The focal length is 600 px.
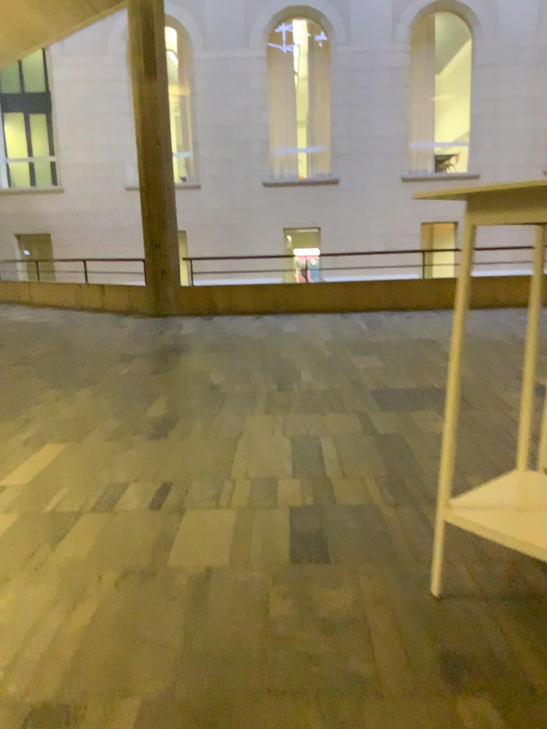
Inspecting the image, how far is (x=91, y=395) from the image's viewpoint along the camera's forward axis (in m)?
4.46

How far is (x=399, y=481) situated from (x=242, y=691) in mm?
1407

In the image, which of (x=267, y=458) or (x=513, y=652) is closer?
(x=513, y=652)

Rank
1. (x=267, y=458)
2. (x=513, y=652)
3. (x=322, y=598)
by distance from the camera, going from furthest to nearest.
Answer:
(x=267, y=458) → (x=322, y=598) → (x=513, y=652)

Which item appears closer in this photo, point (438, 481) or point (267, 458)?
point (438, 481)

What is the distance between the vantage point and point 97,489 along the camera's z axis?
2.72 meters

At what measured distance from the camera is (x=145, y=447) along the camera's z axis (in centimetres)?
328

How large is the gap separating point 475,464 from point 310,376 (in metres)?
2.09

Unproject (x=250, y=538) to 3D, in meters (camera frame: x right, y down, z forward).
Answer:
(-0.08, 0.67, 2.23)

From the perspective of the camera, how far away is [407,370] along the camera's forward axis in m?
4.94

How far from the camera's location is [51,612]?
1813 millimetres

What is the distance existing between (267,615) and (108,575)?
1.92 ft

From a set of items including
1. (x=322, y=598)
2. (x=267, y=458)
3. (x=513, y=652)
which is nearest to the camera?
(x=513, y=652)

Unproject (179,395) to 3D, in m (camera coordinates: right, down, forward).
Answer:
(-0.67, 0.29, 4.38)

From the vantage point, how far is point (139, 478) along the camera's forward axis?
2.84 metres

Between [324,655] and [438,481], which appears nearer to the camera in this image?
[324,655]

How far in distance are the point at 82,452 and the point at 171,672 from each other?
6.14 ft

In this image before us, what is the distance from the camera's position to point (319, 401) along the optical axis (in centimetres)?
407

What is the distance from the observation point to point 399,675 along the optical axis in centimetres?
150

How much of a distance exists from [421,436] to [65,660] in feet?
7.29

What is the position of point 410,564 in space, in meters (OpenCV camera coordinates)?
(0.46, 0.69, 2.01)

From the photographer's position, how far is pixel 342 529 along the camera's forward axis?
89.4 inches

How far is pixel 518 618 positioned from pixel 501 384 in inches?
103
